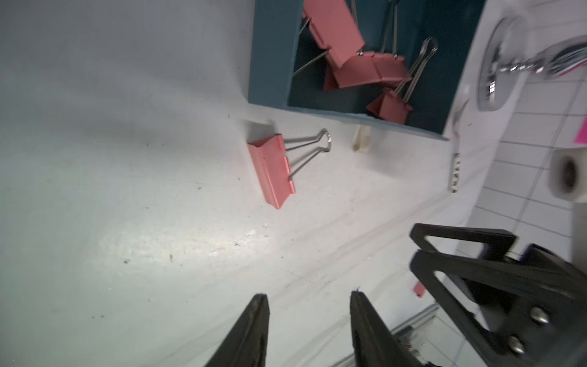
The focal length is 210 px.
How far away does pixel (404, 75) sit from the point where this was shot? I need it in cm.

Around 21.2 centimeters

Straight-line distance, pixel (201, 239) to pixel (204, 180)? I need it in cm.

Around 4.4 centimeters

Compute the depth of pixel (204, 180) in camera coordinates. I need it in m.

Around 0.145 meters

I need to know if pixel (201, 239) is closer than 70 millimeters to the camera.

No

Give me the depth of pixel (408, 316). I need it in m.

Around 0.531 meters

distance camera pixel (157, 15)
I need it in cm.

Around 10.8 centimeters

